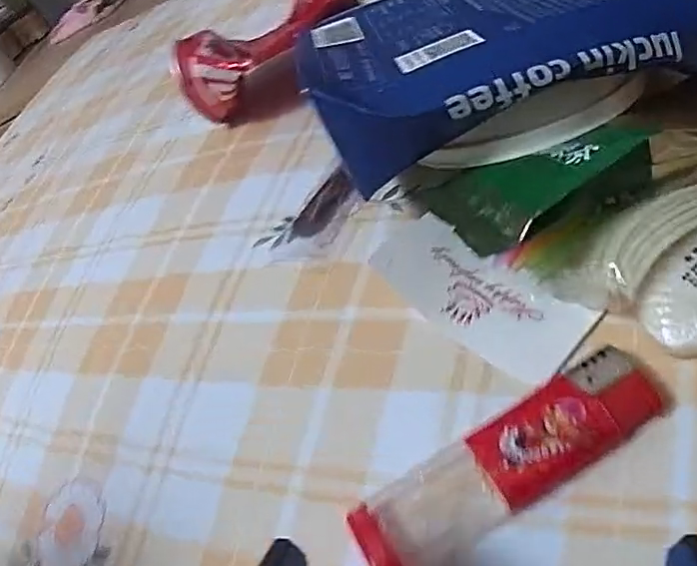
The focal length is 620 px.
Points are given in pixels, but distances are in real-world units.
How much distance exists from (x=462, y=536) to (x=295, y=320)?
98 mm

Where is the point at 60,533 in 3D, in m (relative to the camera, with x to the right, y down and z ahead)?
(-0.115, 0.087, 0.204)

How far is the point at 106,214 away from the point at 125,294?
84 mm

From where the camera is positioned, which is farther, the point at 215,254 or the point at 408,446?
the point at 215,254

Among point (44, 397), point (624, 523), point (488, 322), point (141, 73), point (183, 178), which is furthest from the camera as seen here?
point (141, 73)

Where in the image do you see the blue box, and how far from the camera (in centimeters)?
(518,44), 17.3 centimeters

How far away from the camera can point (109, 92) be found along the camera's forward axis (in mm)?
483

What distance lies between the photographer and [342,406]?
0.182 meters

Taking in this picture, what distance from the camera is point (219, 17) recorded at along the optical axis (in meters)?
0.480

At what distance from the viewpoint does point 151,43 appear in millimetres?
526

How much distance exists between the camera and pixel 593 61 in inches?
6.29

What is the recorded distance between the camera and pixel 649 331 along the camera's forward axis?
14.8cm

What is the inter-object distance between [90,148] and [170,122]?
8.6 centimetres

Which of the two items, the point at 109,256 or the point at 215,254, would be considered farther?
the point at 109,256

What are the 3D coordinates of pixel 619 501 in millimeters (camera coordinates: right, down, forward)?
(64, 52, 130)

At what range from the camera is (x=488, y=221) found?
0.166 m

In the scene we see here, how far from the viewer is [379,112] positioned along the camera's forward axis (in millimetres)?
175

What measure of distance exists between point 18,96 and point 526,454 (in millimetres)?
1036
